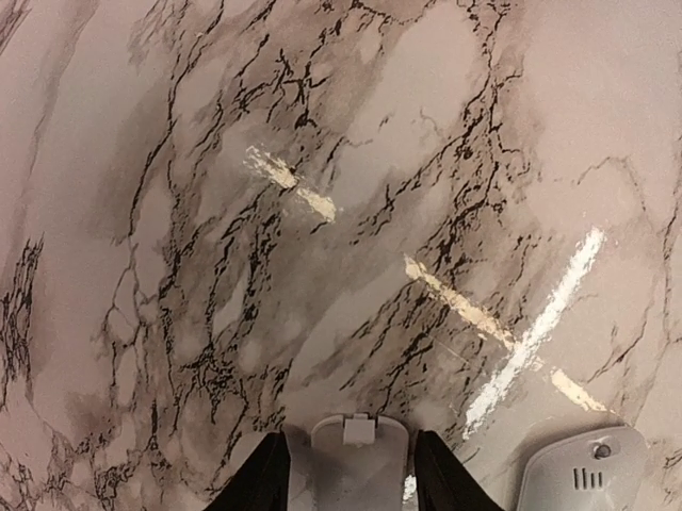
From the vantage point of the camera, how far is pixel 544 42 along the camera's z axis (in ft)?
0.278

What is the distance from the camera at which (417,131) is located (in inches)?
3.53

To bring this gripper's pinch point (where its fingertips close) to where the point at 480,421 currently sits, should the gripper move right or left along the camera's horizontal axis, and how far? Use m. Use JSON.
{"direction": "right", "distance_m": 0.038}

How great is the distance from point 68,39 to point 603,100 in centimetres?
19.6

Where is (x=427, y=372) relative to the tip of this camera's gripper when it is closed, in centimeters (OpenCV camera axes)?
(2.1, -2.3, 0.0)

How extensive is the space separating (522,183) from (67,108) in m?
0.155

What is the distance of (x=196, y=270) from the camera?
96 millimetres

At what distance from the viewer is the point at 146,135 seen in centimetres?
9.5

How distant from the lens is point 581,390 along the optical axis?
0.091m

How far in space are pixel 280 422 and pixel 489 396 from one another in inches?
2.40

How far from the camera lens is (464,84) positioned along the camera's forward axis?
8.8 cm

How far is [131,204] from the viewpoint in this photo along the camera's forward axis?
0.316 feet

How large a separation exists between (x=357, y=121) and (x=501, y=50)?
0.049 metres

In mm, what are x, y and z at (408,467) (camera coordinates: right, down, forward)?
(18, 62, 96)

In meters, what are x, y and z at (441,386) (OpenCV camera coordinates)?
(0.026, 0.034, 0.094)

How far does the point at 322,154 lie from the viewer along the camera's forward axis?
92 millimetres

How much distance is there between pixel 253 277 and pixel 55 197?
0.084 meters

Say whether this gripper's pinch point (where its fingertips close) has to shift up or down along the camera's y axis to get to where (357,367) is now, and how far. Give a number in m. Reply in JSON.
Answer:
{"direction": "up", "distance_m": 0.025}

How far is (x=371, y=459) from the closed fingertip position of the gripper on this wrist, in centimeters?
0.9

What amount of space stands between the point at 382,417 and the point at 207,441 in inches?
2.22

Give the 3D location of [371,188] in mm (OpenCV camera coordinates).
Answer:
(6, -19, 91)

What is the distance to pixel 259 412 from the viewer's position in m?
0.098
